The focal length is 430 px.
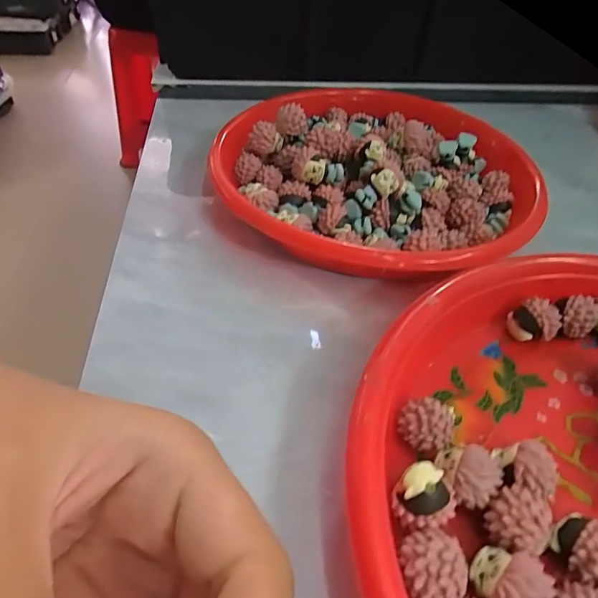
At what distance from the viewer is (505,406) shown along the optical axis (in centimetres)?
18.0

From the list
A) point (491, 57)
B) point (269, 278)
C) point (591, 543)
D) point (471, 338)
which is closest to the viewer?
point (591, 543)

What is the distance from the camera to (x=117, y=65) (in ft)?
5.409

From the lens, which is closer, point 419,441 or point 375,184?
point 419,441

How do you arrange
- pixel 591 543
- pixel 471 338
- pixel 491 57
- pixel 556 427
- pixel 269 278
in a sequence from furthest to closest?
pixel 491 57, pixel 269 278, pixel 471 338, pixel 556 427, pixel 591 543

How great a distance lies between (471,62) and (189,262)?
0.343m

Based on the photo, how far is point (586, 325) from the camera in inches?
7.80

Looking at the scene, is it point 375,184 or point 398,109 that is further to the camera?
point 398,109

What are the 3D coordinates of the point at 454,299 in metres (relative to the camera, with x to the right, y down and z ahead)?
(0.068, 0.000, 0.190)

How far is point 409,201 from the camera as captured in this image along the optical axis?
23.4 cm

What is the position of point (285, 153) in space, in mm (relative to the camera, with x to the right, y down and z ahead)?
(-8, -89, 263)

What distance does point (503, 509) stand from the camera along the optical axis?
13.7 centimetres

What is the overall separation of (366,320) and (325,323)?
0.065ft

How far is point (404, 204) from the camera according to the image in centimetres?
23.7

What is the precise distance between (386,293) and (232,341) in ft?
0.272

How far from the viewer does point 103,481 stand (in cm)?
9.5

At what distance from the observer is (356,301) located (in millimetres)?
219

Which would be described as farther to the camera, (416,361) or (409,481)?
(416,361)

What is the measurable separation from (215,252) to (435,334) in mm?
125

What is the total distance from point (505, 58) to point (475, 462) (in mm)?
410

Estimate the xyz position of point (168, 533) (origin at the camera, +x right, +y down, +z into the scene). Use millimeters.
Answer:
(-28, 50, 93)

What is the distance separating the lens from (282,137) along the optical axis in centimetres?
27.4
